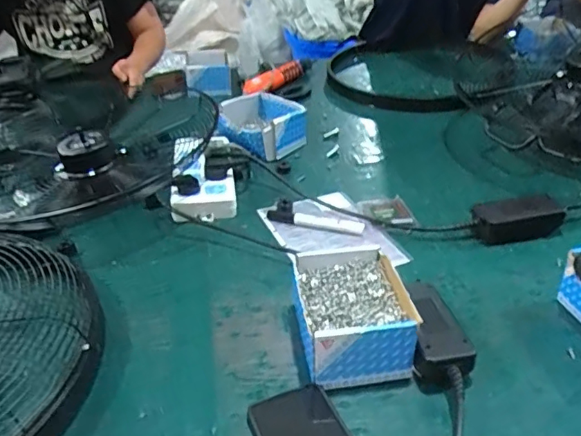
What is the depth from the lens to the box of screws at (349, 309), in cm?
56.1
